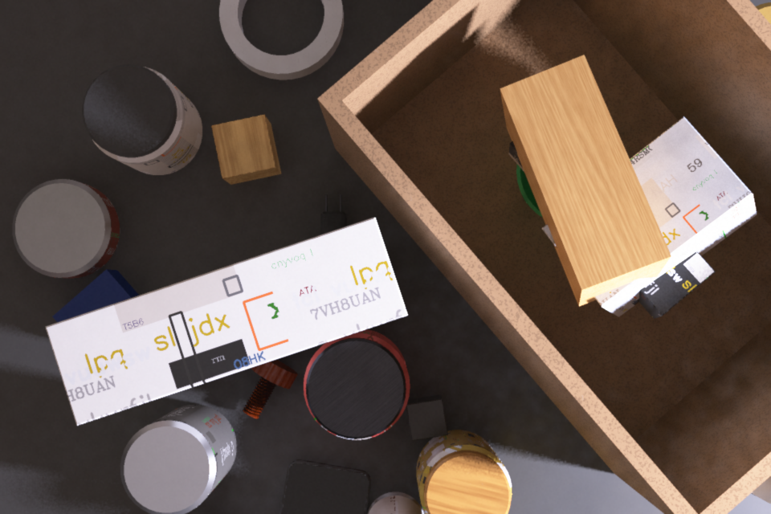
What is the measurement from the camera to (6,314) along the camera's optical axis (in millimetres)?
835

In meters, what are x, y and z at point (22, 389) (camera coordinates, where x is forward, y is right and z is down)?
(0.833, -0.322, 0.118)

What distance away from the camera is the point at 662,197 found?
667 millimetres

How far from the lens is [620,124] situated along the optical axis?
838 mm

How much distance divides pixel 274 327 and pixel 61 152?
0.428 meters

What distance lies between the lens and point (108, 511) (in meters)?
0.829

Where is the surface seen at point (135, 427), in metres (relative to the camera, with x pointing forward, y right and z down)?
(0.832, -0.221, 0.151)

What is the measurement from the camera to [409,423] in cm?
80.0

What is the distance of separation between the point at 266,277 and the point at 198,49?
0.406 metres

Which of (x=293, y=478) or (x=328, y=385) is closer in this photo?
(x=328, y=385)

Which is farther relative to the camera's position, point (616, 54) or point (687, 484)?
point (616, 54)

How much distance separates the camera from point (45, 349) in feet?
2.736

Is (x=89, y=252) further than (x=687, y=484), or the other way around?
(x=89, y=252)

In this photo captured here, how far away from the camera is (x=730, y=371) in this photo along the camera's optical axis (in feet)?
2.622

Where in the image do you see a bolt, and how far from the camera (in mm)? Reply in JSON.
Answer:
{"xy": [267, 385], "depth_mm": 809}

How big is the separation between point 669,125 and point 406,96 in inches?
9.38

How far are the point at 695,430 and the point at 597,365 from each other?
0.113m

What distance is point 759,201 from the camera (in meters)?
0.817
